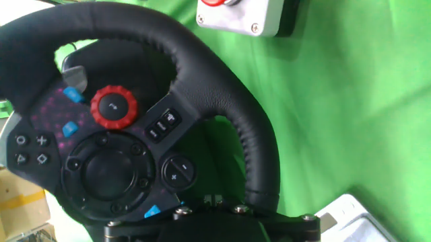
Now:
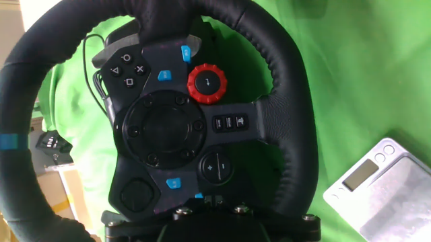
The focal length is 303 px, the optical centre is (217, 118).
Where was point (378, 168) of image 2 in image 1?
[336, 223]
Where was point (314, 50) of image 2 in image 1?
[284, 92]
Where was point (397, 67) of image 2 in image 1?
[365, 124]
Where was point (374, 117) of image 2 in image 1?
[338, 171]
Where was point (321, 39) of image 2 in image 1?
[292, 82]
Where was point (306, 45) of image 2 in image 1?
[277, 85]
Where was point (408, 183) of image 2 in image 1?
out of view
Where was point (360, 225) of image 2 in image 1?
out of view
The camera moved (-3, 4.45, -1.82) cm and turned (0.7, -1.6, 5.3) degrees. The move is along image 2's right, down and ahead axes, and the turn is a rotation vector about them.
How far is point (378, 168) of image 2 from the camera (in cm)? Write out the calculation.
Same point in image 1: (336, 223)
Lens distortion: small
Corrected for the turn = (336, 223) rotated by (-0.7, 1.6, -5.3) degrees = (356, 216)
Shift in y = 216 - 168 = 48 px
Pixels from centre = 216 - 118 = 98 px
Depth = (focal length * move down - pixels from centre * move ahead) / shift = (303 * 4.45 - 98 * (-1.82)) / 48 = (1348.35 - (-178.36)) / 48 = 1526.71 / 48 = 31.8 cm
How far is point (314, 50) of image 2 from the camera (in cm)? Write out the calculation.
Same point in image 1: (284, 92)
Lens distortion: small
Corrected for the turn = (284, 92) rotated by (-0.7, 1.6, -5.3) degrees = (290, 89)
Shift in y = 89 - 50 = 39 px
Pixels from centre = 89 - 118 = -29 px
Depth = (focal length * move down - pixels from centre * move ahead) / shift = (303 * 4.45 - (-29) * (-1.82)) / 39 = (1348.35 - 52.78) / 39 = 1295.57 / 39 = 33.2 cm
